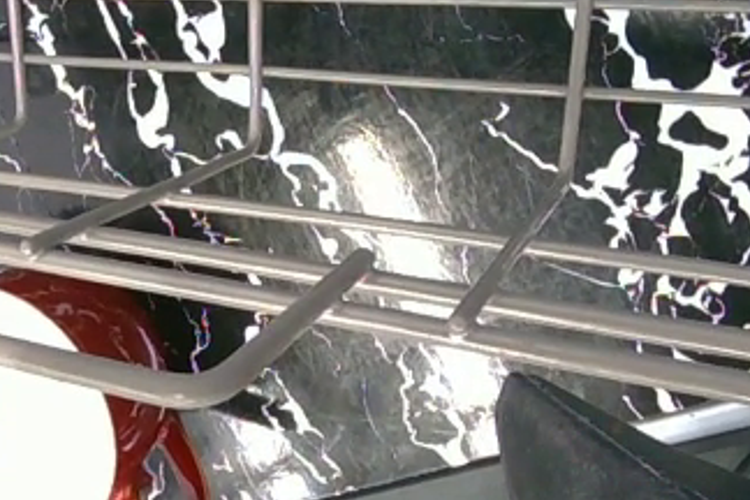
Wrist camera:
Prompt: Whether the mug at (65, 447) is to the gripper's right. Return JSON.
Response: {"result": false}

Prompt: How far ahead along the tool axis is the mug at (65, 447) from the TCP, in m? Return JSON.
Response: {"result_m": 0.094}

